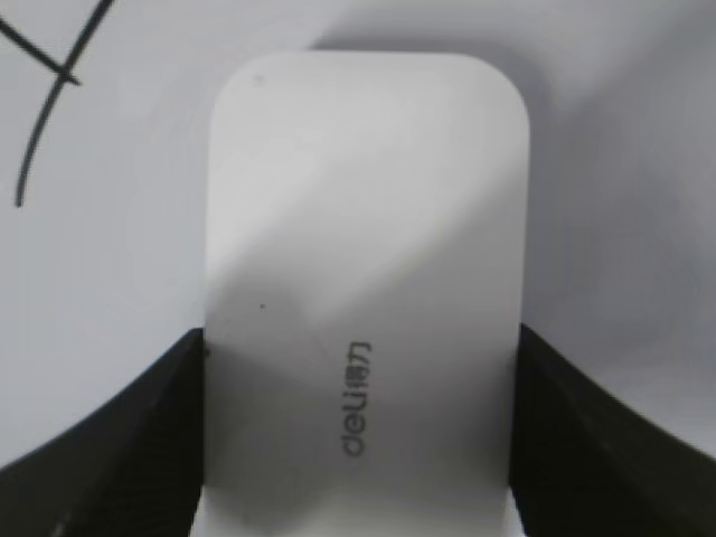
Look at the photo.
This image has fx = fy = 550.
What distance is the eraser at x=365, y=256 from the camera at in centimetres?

Approximately 10 cm.

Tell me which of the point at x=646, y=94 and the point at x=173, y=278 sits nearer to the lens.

The point at x=646, y=94.

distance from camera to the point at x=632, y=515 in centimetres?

Approximately 7 cm.

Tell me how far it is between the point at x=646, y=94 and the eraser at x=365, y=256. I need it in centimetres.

Approximately 8 cm.

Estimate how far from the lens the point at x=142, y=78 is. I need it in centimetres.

Approximately 15 cm.

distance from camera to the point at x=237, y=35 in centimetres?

Approximately 15 cm.

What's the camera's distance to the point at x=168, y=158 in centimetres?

Approximately 16 cm.

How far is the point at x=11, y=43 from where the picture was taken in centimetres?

Approximately 16 cm.

